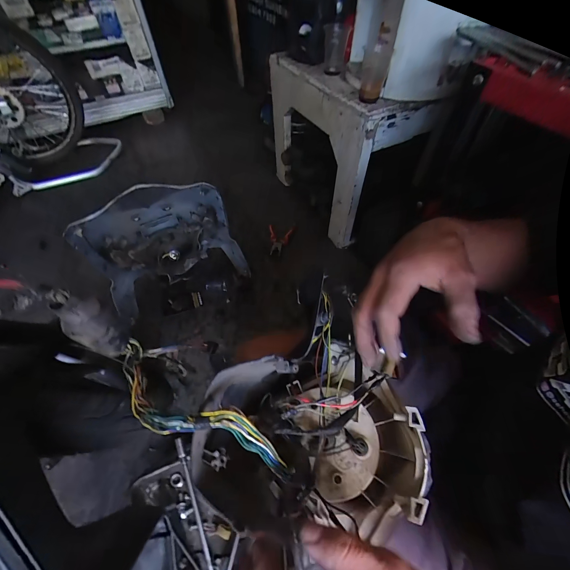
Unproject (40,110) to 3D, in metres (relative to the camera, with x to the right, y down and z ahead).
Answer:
(-0.984, -0.700, 1.107)

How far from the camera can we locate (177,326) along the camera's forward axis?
765 millimetres

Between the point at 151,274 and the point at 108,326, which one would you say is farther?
the point at 151,274

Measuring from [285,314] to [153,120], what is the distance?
1324 mm

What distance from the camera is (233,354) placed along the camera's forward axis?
0.737 meters

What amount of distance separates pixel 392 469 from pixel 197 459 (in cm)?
20.4

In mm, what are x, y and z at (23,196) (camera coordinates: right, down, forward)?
(-1097, -371, 1157)

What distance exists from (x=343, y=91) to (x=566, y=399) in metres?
0.690

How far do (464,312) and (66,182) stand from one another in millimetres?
1467

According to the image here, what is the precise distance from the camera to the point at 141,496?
1.775 ft

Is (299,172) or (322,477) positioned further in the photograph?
(299,172)

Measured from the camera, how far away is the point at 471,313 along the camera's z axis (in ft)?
0.748

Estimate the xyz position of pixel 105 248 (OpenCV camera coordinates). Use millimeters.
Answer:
(-416, -85, 638)

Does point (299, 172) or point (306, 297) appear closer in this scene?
point (306, 297)

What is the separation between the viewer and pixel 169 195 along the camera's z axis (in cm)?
61.1

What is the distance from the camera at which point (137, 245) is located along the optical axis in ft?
2.453

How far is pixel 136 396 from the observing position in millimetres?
289

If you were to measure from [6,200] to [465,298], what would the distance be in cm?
162.2

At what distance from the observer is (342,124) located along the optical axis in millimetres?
639

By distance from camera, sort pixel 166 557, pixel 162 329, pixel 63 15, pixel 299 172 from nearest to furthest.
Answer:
1. pixel 166 557
2. pixel 162 329
3. pixel 299 172
4. pixel 63 15

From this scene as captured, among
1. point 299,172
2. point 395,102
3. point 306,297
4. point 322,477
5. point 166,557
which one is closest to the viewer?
point 322,477

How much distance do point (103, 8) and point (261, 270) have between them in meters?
1.266

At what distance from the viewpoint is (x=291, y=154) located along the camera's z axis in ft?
3.036
